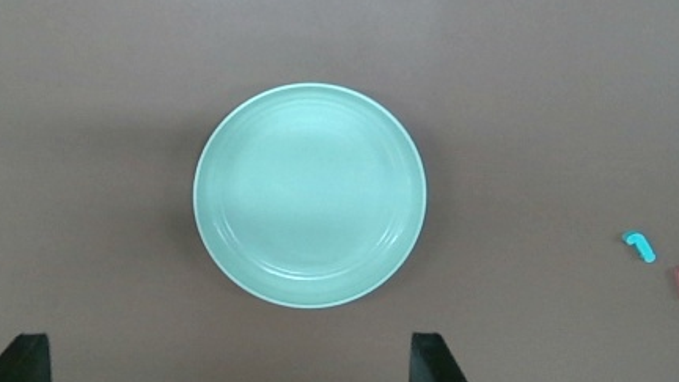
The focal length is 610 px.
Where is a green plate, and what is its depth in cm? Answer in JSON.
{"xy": [308, 189], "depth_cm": 53.6}
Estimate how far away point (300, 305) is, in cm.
53.0
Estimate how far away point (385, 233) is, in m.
0.535
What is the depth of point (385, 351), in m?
0.562
